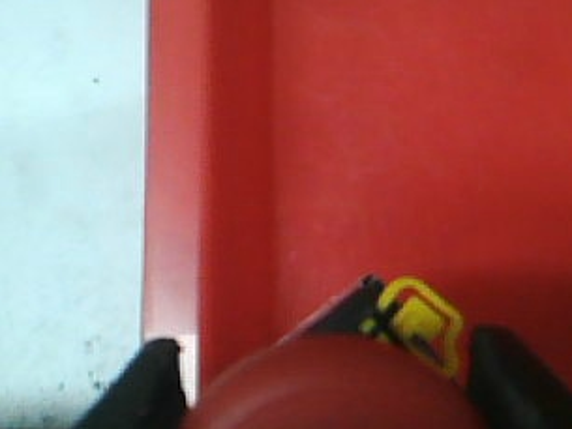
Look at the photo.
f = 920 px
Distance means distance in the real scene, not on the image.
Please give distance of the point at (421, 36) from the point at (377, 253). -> 54 mm
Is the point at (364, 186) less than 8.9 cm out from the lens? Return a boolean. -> False
